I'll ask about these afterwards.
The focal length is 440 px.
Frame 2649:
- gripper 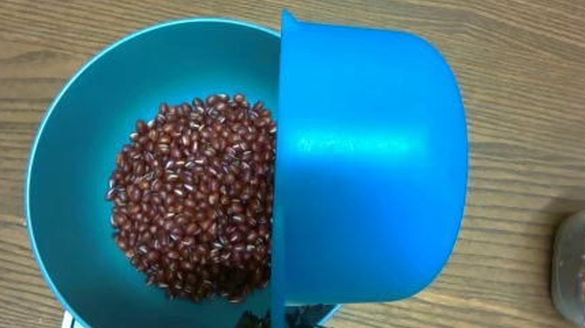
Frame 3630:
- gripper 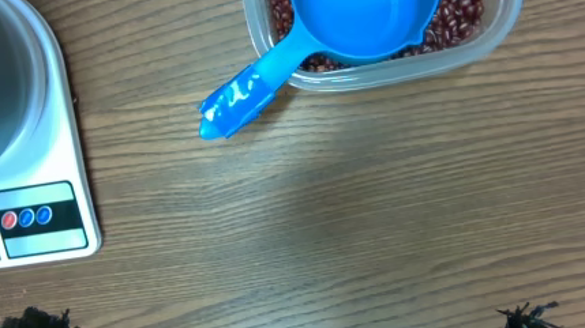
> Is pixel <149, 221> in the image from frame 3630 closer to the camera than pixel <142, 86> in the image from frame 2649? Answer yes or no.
no
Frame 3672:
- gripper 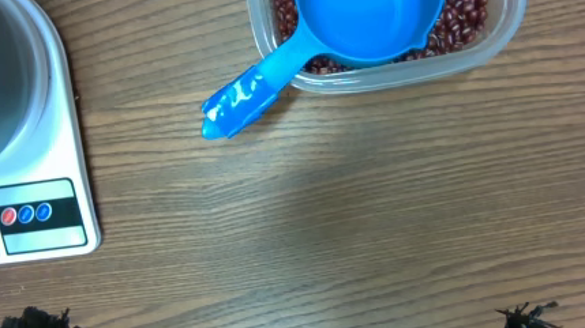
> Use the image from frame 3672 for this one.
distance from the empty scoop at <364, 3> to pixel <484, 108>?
12.4cm
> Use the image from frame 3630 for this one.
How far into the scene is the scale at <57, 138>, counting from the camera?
32.3cm
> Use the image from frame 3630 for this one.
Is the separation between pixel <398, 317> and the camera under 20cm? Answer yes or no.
no
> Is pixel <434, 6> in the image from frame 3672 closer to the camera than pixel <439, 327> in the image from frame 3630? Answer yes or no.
yes
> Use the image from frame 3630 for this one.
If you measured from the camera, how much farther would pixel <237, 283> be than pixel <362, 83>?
8.1cm
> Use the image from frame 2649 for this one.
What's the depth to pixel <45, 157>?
20.7cm
